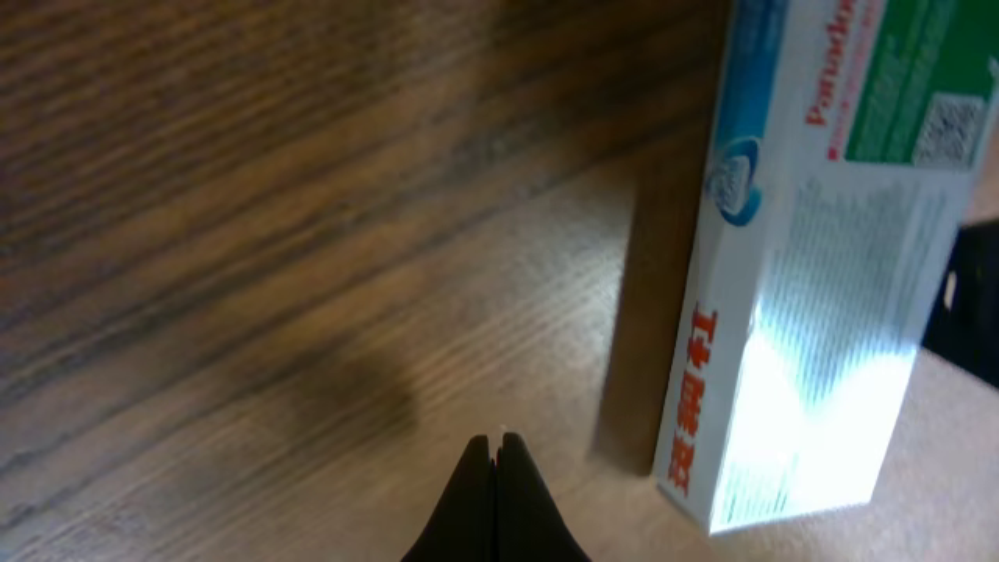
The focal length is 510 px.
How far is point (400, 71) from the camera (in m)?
0.09
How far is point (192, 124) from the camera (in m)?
0.08
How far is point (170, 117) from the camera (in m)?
0.08
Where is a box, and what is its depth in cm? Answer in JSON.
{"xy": [812, 297], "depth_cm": 10.6}
